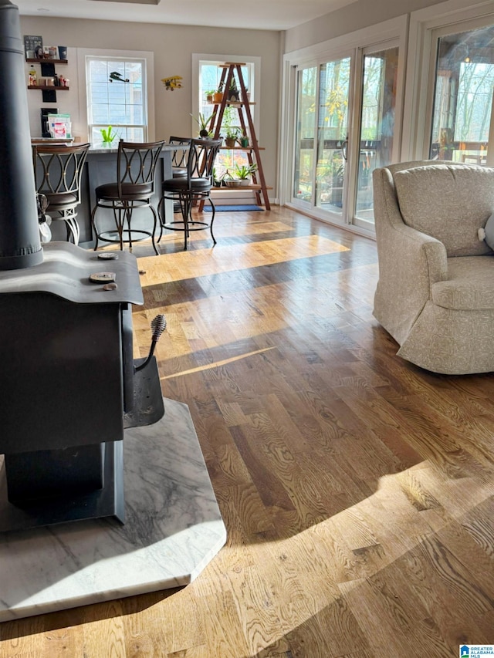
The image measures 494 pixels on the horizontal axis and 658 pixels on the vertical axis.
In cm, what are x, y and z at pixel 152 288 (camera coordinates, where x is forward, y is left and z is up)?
(452, 70, 30)

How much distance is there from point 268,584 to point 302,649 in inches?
8.9

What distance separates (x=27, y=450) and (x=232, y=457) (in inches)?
32.3

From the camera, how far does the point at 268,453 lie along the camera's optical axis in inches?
88.4

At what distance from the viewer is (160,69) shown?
327 inches

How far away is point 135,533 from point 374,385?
4.82 ft

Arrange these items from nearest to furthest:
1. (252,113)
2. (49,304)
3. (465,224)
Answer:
(49,304) < (465,224) < (252,113)

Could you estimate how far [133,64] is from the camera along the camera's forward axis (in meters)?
8.23

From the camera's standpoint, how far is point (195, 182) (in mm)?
5793

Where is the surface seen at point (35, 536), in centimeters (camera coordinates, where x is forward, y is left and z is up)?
(171, 60, -58)

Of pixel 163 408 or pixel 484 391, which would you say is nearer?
pixel 163 408

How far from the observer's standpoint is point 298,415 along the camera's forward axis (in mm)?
2549

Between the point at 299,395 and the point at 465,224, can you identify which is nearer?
the point at 299,395

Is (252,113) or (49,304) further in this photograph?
(252,113)

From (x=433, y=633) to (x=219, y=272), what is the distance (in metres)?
3.83

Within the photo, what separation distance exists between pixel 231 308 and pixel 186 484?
7.08 feet

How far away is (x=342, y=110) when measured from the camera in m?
7.14

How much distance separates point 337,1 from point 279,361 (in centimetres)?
498

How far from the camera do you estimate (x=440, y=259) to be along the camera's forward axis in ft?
9.61

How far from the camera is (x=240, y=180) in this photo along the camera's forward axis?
8.36 m

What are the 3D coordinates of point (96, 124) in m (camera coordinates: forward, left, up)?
(8.30, 2.05, 2.79)

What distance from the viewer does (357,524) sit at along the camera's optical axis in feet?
6.04

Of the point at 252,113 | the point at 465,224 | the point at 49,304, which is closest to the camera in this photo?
the point at 49,304
